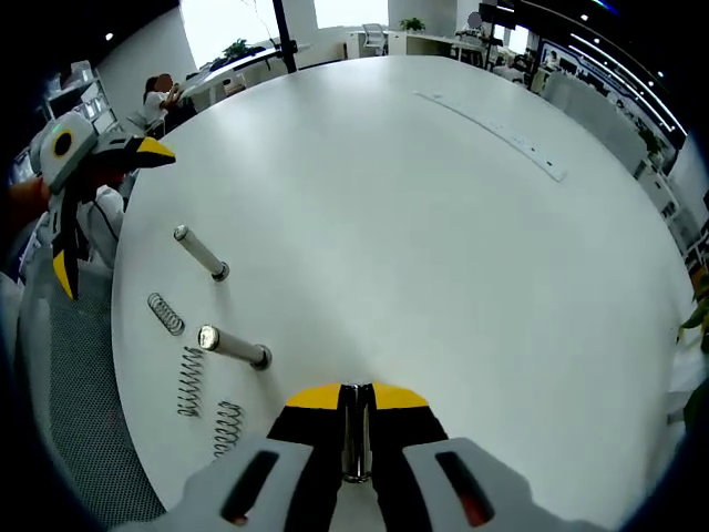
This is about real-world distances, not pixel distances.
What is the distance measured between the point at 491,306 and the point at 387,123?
0.262 metres

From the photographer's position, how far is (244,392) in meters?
0.127

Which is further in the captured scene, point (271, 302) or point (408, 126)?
point (408, 126)

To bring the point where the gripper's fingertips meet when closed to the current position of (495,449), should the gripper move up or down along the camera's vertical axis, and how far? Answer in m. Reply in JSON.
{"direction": "down", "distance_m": 0.051}

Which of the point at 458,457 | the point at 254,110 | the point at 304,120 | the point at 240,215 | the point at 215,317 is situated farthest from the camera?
the point at 254,110

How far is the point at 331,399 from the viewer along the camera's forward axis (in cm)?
8.4

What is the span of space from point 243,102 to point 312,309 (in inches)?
22.02

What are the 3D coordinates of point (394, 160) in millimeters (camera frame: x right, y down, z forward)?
(38, -120, 223)

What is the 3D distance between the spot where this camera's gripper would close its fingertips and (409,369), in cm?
2.8

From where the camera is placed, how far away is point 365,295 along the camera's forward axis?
156 mm

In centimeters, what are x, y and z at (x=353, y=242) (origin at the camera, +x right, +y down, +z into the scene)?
(-0.4, -2.5, 17.6)

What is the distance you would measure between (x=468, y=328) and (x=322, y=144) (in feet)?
0.813

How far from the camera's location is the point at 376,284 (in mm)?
159

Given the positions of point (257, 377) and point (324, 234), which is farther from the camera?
point (324, 234)

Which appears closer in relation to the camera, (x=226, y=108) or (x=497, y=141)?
(x=497, y=141)

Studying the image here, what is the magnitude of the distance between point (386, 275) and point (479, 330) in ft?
0.248

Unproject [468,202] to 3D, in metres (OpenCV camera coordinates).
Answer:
(0.100, -0.067, 0.191)

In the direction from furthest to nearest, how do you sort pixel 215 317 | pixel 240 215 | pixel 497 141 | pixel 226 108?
pixel 226 108 → pixel 497 141 → pixel 240 215 → pixel 215 317

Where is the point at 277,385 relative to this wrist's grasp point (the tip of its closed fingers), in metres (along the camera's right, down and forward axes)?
(-0.056, 0.008, 0.005)

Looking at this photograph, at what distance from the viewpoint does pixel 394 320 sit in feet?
0.480

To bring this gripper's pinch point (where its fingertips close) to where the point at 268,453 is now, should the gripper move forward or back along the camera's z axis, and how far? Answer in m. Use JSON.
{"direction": "back", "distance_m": 0.077}

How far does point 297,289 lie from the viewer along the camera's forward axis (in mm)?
160

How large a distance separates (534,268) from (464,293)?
7.6 centimetres

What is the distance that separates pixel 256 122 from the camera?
0.310 m

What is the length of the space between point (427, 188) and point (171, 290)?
259 mm

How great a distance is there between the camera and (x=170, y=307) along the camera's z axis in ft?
0.517

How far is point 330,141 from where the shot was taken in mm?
249
